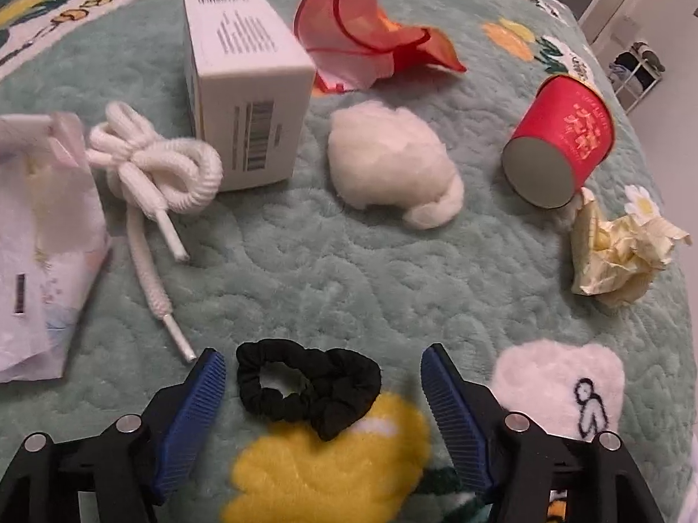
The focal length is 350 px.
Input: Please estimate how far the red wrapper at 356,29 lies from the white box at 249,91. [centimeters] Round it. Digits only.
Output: 13
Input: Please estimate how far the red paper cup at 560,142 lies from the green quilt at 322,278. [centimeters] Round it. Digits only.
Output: 15
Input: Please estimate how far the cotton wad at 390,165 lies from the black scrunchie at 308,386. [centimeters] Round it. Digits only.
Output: 10
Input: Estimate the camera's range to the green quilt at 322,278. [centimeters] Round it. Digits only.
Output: 14
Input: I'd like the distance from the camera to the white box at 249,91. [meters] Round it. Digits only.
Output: 0.11
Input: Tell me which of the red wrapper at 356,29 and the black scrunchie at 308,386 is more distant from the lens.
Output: red wrapper
